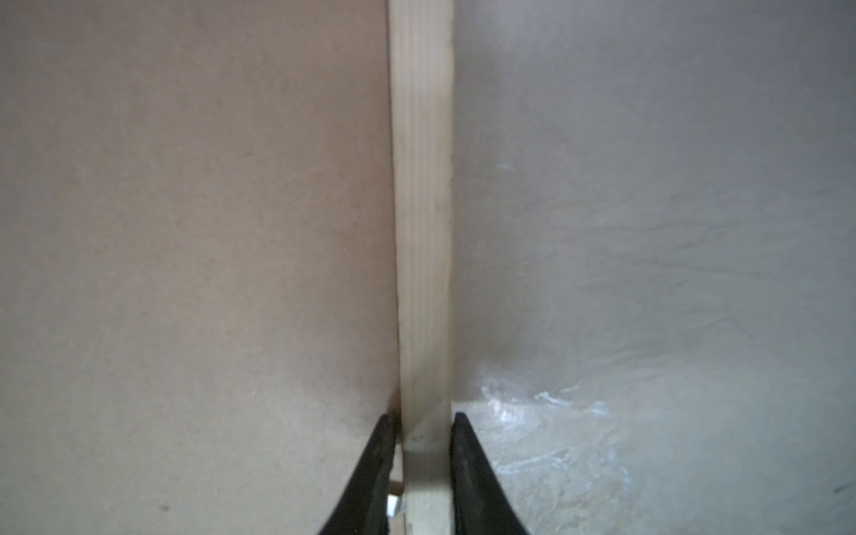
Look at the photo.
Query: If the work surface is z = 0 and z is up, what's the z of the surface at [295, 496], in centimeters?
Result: 0.0
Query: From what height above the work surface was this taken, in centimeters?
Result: 9.3
